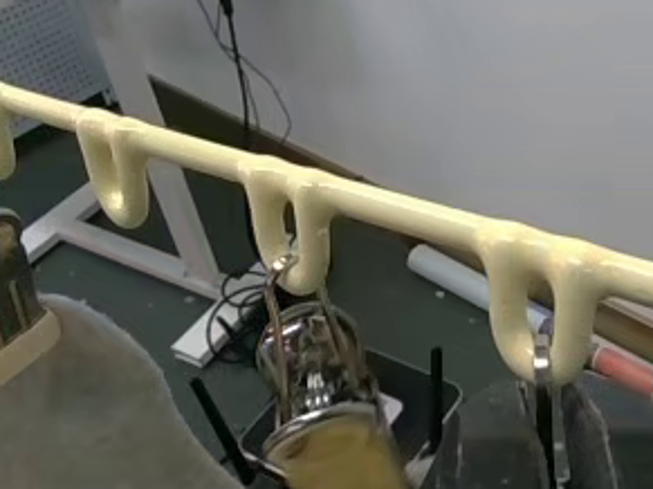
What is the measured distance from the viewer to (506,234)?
4.16 inches

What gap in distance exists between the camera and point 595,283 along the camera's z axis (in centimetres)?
9.6

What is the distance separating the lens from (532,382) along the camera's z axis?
0.10 metres

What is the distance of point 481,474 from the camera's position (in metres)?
0.07

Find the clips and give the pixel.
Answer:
(324, 431)

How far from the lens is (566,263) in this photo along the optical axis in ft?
0.31

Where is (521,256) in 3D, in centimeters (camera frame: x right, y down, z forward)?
(2.2, 0.1, 9.9)

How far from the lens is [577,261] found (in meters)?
0.10

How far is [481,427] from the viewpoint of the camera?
81mm

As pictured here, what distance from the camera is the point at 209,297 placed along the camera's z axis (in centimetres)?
141.8
